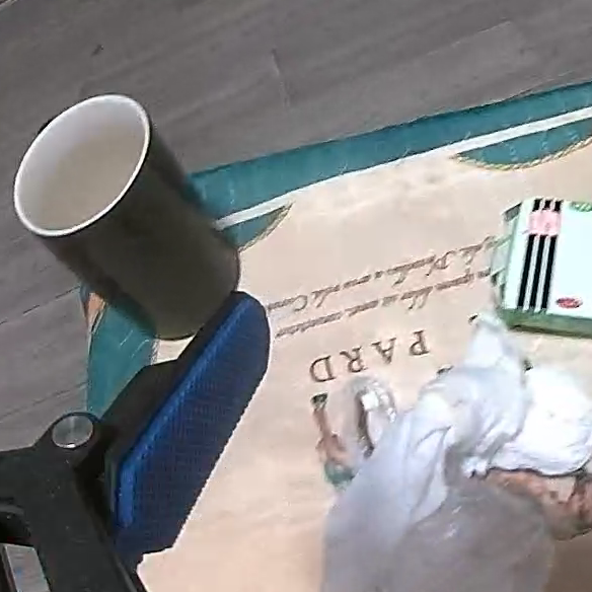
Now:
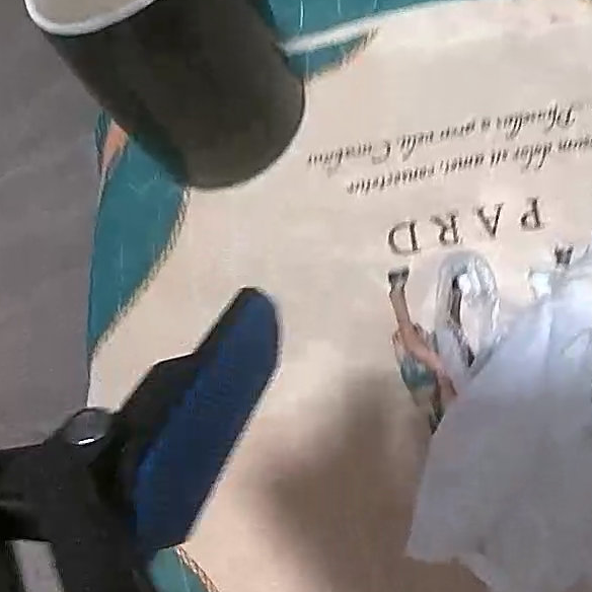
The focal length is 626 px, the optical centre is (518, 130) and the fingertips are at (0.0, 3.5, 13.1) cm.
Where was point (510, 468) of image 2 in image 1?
[395, 534]
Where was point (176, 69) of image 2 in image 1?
[135, 253]
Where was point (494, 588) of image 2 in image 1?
out of view
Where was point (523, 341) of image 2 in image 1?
[392, 440]
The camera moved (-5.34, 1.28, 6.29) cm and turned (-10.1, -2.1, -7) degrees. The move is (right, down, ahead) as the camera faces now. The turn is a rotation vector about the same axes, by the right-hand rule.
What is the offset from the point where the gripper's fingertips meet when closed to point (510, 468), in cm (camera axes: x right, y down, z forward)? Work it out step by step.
Same point in image 1: (395, 534)
Lens distortion: too large to triangulate
Estimated depth ≈ 15.1 cm
Right of the camera ≈ -0.2 cm
Down from the camera ≈ 9.1 cm
Offset = (right, down, depth) - fingertips = (-0.2, 9.1, 15.1) - (0.0, 3.5, 13.1) = (-0.2, 5.6, 2.0) cm
Would closing now pinch that exact spot? no
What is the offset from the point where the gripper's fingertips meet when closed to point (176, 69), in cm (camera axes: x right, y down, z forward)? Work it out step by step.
Same point in image 1: (135, 253)
Lens distortion: too large to triangulate
Estimated depth ≈ 18.5 cm
Right of the camera ≈ -11.3 cm
Down from the camera ≈ -2.0 cm
Offset = (right, down, depth) - fingertips = (-11.3, -2.0, 18.5) - (0.0, 3.5, 13.1) = (-11.3, -5.5, 5.4) cm
Would closing now pinch that exact spot? no
